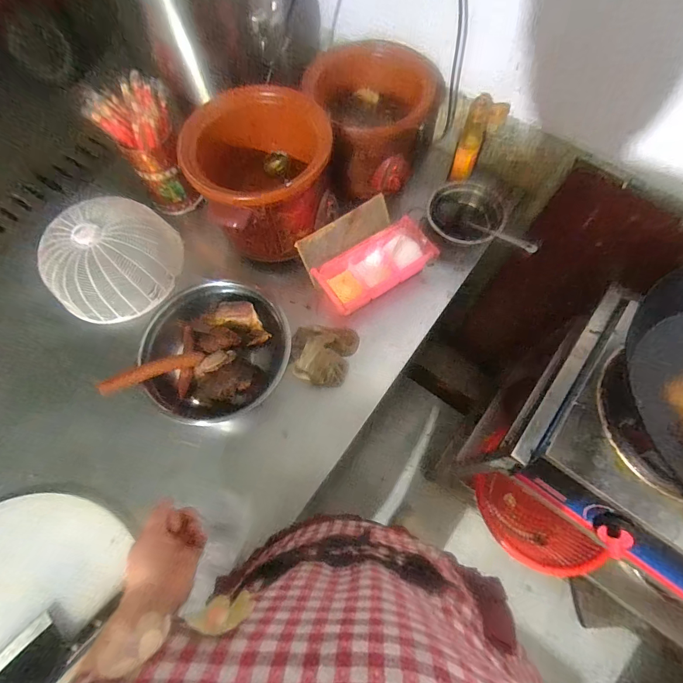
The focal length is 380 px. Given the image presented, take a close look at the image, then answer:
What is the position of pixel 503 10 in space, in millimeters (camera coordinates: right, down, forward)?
(251, -511, 584)

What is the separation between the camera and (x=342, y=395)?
24.87 inches

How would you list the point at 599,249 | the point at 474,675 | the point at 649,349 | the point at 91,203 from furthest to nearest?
the point at 599,249
the point at 91,203
the point at 649,349
the point at 474,675

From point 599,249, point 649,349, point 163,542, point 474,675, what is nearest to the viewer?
point 474,675

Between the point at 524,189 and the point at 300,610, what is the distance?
839 mm

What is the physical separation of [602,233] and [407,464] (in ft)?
3.156

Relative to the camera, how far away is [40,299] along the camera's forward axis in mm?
740

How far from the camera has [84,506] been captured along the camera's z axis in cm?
63.6

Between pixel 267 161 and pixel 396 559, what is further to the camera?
pixel 267 161

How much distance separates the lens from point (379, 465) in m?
1.400

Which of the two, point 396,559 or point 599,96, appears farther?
point 599,96

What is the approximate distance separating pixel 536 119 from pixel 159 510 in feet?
2.799

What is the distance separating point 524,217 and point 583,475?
0.546 meters

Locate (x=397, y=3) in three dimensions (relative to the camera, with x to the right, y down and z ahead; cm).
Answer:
(9.8, -58.5, 65.4)

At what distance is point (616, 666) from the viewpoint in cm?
110.2

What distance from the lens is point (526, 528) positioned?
96.3 centimetres

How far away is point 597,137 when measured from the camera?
632 mm

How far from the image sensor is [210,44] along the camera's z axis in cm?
64.7

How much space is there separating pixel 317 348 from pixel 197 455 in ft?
0.854

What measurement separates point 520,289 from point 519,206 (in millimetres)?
272

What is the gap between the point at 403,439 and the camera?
1432 mm

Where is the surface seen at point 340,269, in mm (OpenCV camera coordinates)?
(-3, -132, 698)

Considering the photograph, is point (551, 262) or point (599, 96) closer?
point (599, 96)
